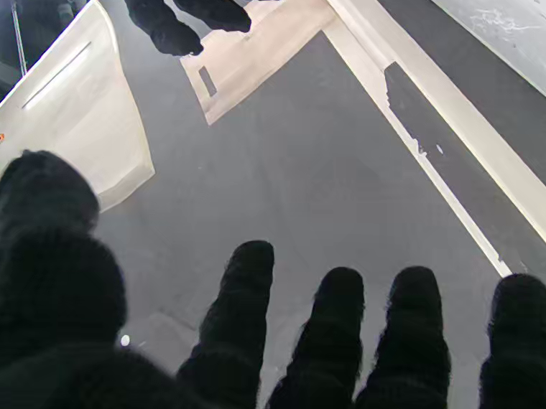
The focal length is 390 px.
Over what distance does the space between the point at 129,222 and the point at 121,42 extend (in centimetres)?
48.0

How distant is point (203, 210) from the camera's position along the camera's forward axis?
2.380ft

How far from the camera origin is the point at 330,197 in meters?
0.601

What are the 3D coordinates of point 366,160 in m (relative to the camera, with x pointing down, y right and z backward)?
(-0.066, 0.138, -0.584)

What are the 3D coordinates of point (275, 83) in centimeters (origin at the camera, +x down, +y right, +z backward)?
(-21.7, 0.4, -70.3)

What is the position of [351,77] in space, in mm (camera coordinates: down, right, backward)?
(-203, 124, -625)

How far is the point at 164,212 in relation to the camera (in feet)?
2.548

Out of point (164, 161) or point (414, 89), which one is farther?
point (164, 161)

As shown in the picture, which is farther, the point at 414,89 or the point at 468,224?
the point at 414,89

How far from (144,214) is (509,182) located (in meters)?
0.644

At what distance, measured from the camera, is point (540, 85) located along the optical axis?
46.5 cm

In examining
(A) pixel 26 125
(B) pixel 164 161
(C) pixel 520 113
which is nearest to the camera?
(C) pixel 520 113

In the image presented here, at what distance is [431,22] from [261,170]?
341 mm

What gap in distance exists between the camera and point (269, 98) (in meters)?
0.704

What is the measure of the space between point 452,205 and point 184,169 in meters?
0.490

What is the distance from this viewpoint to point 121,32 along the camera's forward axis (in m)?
0.989

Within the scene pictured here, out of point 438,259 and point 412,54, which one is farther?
point 412,54

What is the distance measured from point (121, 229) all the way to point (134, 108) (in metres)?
0.269

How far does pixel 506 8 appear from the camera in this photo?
41.6 centimetres

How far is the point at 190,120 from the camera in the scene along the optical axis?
2.612 ft

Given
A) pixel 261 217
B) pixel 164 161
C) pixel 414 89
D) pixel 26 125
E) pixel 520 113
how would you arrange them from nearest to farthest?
pixel 520 113, pixel 414 89, pixel 261 217, pixel 164 161, pixel 26 125

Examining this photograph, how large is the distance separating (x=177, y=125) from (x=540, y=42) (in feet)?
2.044

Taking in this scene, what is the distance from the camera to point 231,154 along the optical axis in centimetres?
72.0
